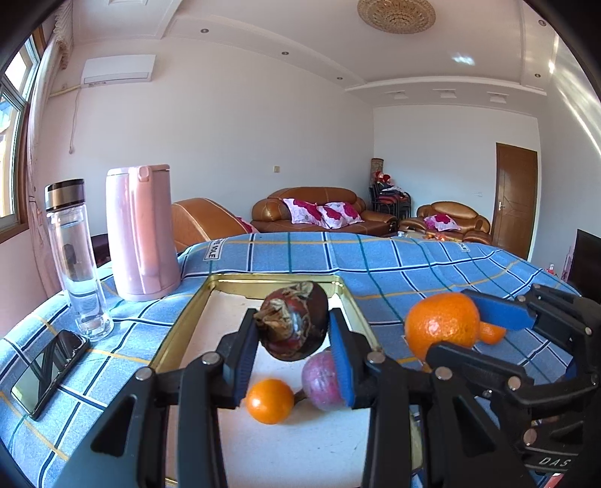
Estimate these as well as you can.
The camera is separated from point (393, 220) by 339.6 cm.
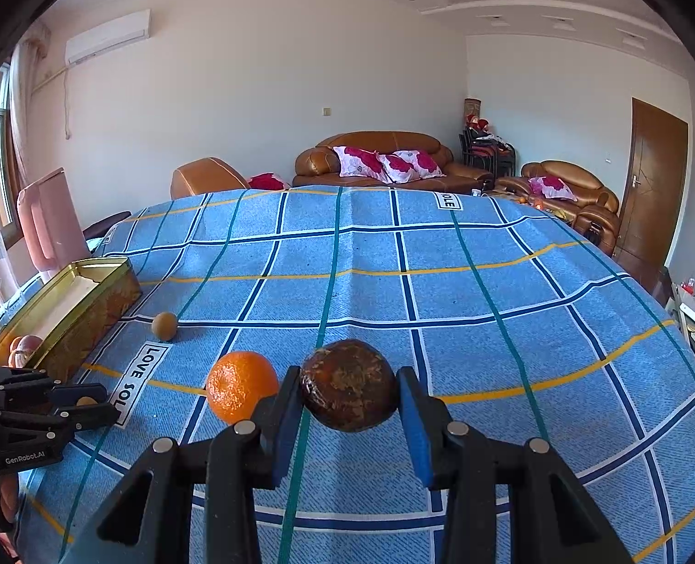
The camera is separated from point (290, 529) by 9.7 cm.
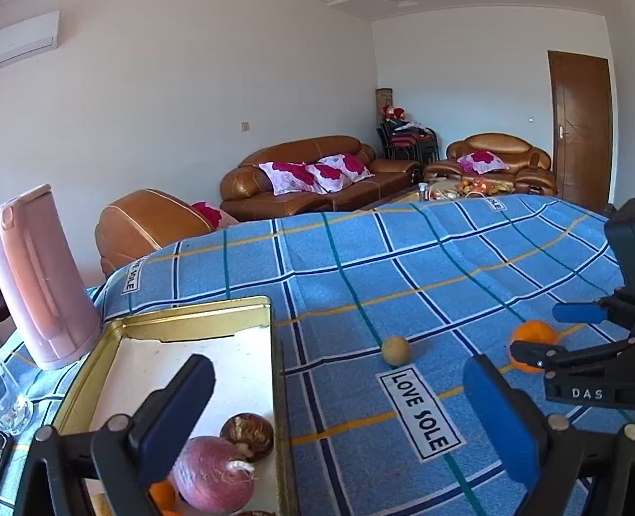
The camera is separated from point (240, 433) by 17.8 cm.
